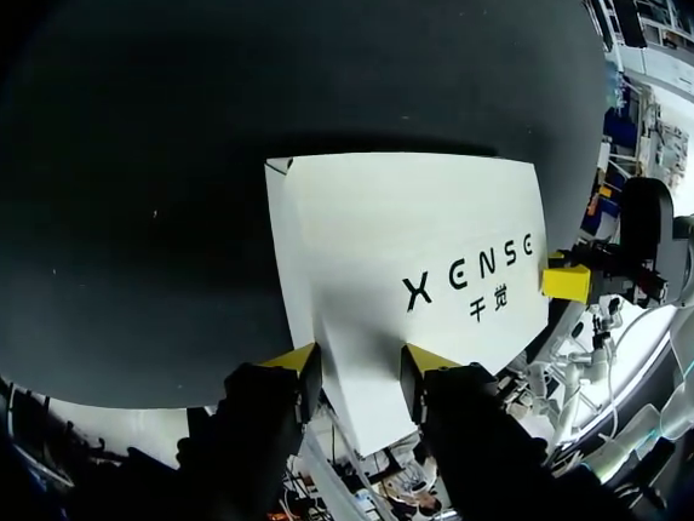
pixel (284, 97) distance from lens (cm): 10.9
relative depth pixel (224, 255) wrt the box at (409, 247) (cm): 3.3
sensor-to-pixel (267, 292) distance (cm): 16.0
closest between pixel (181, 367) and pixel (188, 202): pixel (188, 202)
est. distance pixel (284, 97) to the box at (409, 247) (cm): 9.8
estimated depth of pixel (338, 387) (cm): 10.3
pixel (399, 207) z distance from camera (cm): 10.0
